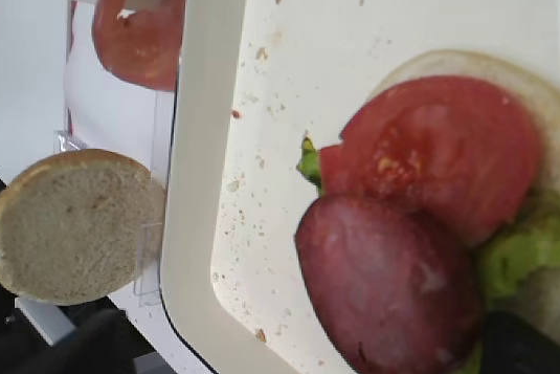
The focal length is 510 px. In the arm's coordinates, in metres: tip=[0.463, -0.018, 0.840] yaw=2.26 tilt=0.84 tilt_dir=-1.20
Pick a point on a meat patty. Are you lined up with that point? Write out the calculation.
Meat patty: at (388, 293)
Spot straight below the gripper: (371, 324)
Offset right in the picture: about 0.006 m
Offset up in the picture: about 0.011 m
Picture right, in the arm's axes = (cos(yaw), sin(yaw)) = (cos(2.26), sin(2.26)) = (-0.636, 0.772)
Picture up, in the arm's axes = (-sin(yaw), cos(yaw)) = (-0.772, -0.636)
Move = offset right * picture right + offset up * picture up = 0.006 * (-0.636, 0.772) + 0.011 * (-0.772, -0.636) = (-0.012, -0.002) m
Goal = tip + move = (0.463, -0.018) + (-0.012, -0.002) = (0.451, -0.020) m
Length of the move = sqrt((-0.012)^2 + (-0.002)^2) = 0.012 m
Lined up (within 0.02 m)? 0.012 < 0.02, so yes
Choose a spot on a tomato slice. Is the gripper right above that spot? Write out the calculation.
Tomato slice: at (441, 150)
Spot straight below the gripper: (371, 324)
Offset right in the picture: about 0.011 m
Offset up in the picture: about 0.047 m
Picture right, in the arm's axes = (cos(yaw), sin(yaw)) = (cos(2.26), sin(2.26)) = (-0.636, 0.772)
Picture up, in the arm's axes = (-sin(yaw), cos(yaw)) = (-0.772, -0.636)
Move = offset right * picture right + offset up * picture up = 0.011 * (-0.636, 0.772) + 0.047 * (-0.772, -0.636) = (-0.043, -0.021) m
Goal = tip + move = (0.463, -0.018) + (-0.043, -0.021) = (0.420, -0.039) m
Length of the move = sqrt((-0.043)^2 + (-0.021)^2) = 0.048 m
Lined up (within 0.02 m)? 0.048 >= 0.02, so no
